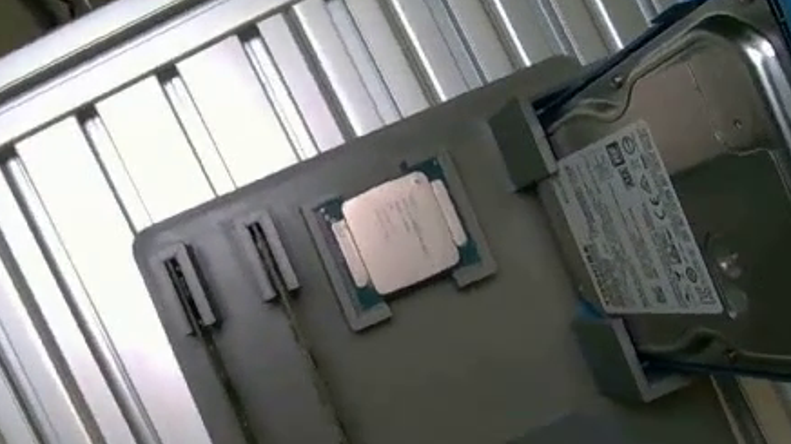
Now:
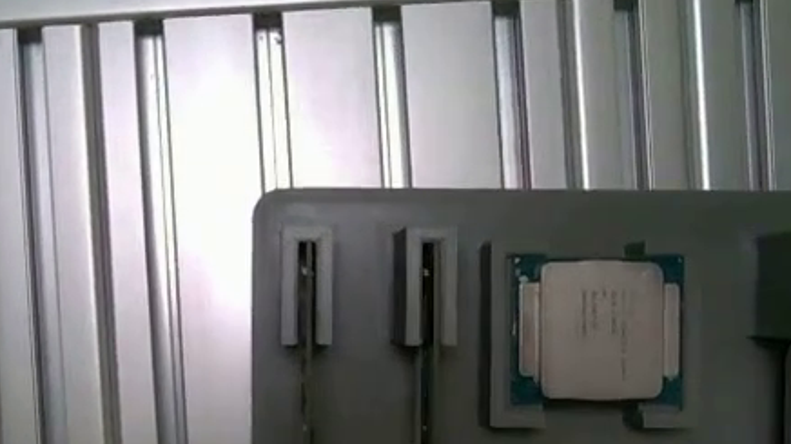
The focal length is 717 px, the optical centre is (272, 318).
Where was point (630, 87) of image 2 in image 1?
[361, 51]
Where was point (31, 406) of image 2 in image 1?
out of view
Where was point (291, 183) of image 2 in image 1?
[151, 221]
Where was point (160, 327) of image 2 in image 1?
[104, 360]
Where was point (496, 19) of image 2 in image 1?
[246, 44]
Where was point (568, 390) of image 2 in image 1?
[395, 283]
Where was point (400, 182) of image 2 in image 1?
[227, 187]
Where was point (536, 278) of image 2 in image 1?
[341, 216]
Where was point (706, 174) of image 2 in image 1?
[439, 90]
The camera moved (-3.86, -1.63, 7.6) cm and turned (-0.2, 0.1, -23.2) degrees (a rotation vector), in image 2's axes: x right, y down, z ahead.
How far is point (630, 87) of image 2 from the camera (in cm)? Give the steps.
Match in image 1: (361, 51)
Lens distortion: small
With the camera's turn undone = (361, 51) rotated by (0.2, -0.1, 23.2) degrees = (458, 105)
Shift in x = 458 - 630 = -172 px
Pixels from centre = 458 - 272 = 186 px
Depth = (focal length * move right - pixels from centre * move ahead) / shift = (717 * (-3.86) - 186 * 7.6) / (-172) = (-2767.62 - 1413.6) / (-172) = -4181.22 / (-172) = 24.3 cm
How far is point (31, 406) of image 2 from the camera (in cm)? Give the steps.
Match in image 1: out of view, so can't triangulate
Depth ~ 24.0 cm
